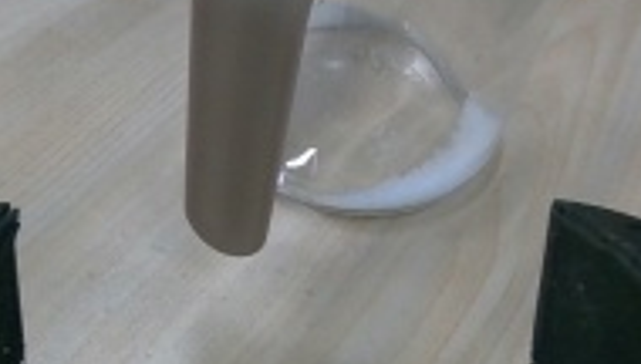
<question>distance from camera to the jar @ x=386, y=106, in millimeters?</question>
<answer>154 millimeters</answer>
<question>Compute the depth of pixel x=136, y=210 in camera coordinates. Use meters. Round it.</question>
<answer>0.18 meters</answer>
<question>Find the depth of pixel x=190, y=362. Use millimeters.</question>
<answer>152 millimeters</answer>
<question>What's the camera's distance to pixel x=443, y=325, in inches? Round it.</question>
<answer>7 inches</answer>
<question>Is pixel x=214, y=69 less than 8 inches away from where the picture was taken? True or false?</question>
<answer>true</answer>
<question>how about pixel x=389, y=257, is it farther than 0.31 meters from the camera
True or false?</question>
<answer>false</answer>
